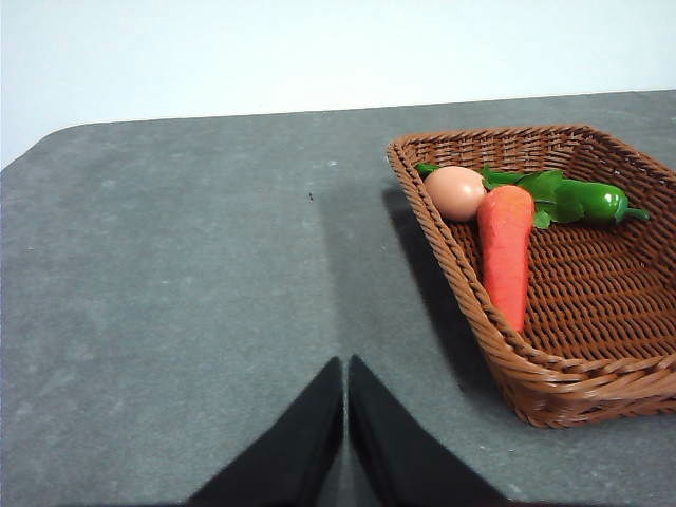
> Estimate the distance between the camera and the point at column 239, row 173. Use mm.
Around 531 mm
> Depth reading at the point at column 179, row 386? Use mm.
Around 276 mm
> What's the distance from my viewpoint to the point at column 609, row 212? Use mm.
Around 358 mm
